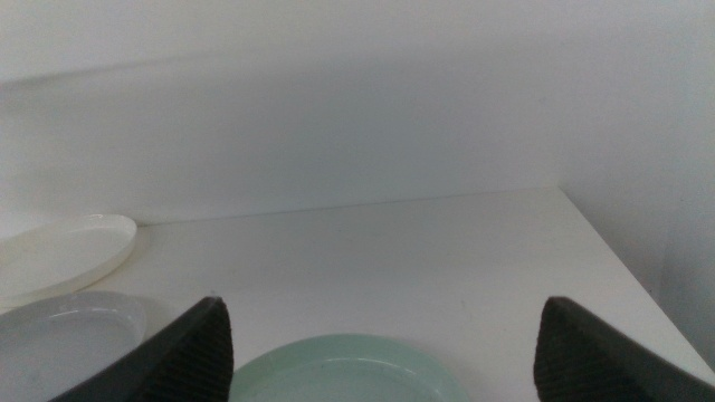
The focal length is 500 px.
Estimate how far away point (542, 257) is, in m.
0.50
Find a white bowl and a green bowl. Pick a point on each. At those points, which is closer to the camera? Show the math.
White bowl: at (62, 251), depth ≈ 63.9 cm
Green bowl: at (348, 374), depth ≈ 37.6 cm
Compare the depths: 37.6 < 63.9
Answer: green bowl
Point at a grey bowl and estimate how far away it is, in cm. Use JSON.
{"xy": [67, 334], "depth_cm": 46.7}
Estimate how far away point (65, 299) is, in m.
0.51
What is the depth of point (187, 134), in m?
0.63
